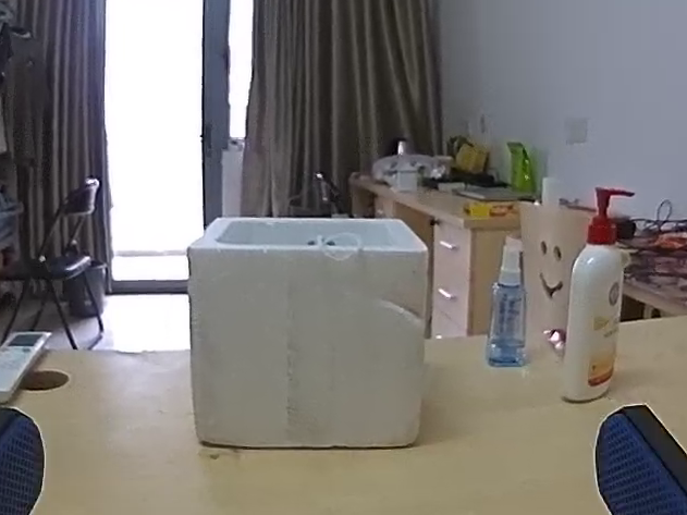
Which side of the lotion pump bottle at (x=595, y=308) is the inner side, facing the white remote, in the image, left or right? left
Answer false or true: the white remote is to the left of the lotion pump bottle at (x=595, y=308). true
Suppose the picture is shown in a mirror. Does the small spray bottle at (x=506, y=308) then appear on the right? no
